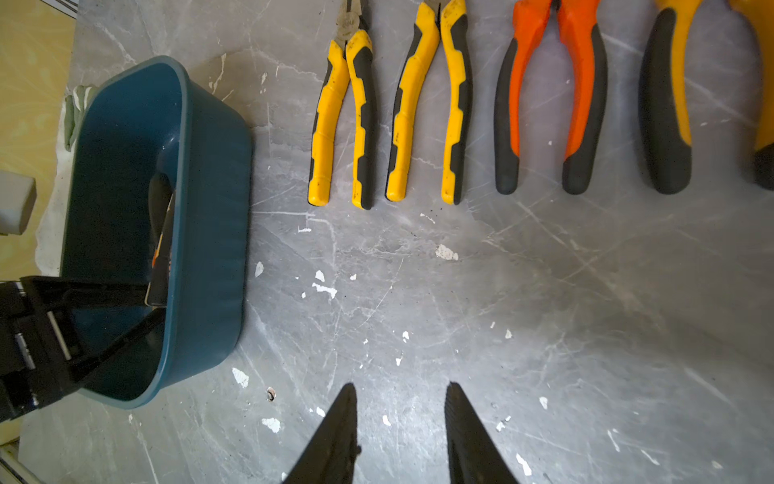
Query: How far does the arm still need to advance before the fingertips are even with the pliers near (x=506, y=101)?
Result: Approximately 11.1 centimeters.
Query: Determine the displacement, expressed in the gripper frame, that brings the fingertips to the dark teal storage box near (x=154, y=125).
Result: Left by 24.9 centimeters, up by 6.5 centimeters, forward by 23.4 centimeters.
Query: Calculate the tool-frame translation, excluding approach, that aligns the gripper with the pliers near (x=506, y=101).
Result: Right by 6.2 centimeters, up by 8.6 centimeters.
